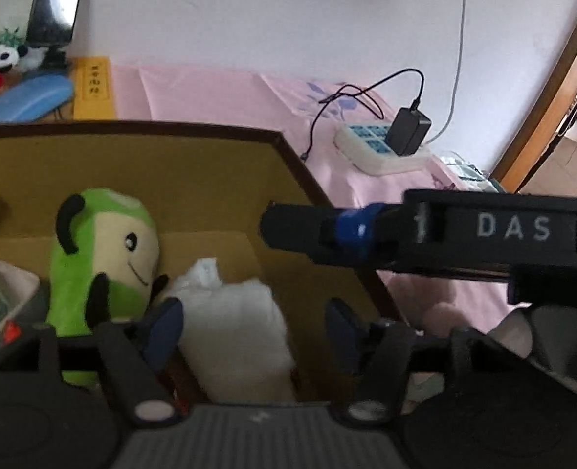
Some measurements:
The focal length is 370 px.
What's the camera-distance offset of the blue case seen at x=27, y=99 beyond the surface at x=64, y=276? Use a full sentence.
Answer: The front-to-back separation from the surface at x=64, y=276 back to the blue case seen at x=27, y=99 is 13.4 cm.
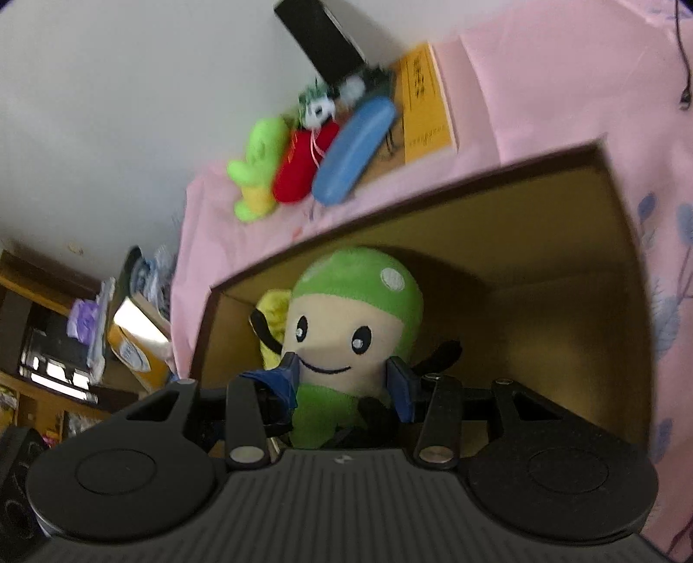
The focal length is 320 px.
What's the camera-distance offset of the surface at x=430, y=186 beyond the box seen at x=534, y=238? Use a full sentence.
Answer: The front-to-back separation from the box seen at x=534, y=238 back to the surface at x=430, y=186 is 14.0 cm.
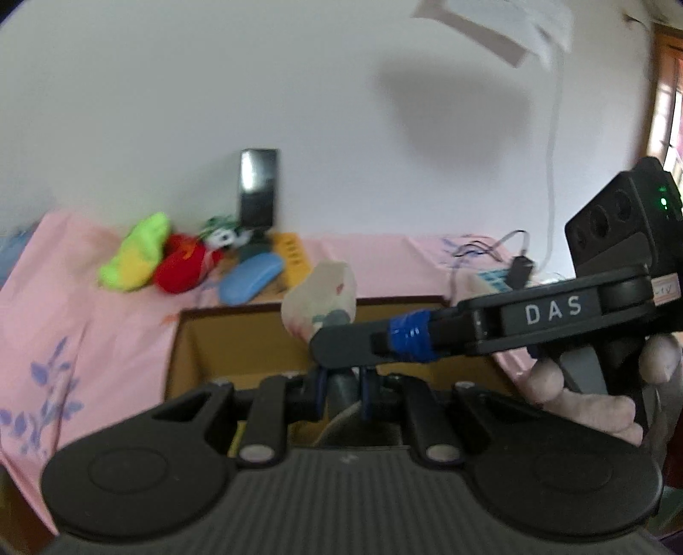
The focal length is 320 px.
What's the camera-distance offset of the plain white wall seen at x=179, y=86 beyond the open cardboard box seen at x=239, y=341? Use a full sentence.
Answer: The front-to-back separation from the open cardboard box seen at x=239, y=341 back to the plain white wall seen at x=179, y=86 is 10.2 cm.
